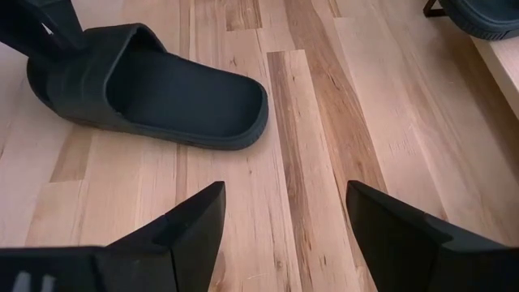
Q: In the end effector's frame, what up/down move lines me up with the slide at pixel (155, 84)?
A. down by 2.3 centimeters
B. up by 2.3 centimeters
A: B
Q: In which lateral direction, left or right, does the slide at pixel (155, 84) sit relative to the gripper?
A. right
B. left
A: B
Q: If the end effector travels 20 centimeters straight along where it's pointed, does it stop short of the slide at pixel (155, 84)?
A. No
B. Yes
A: A
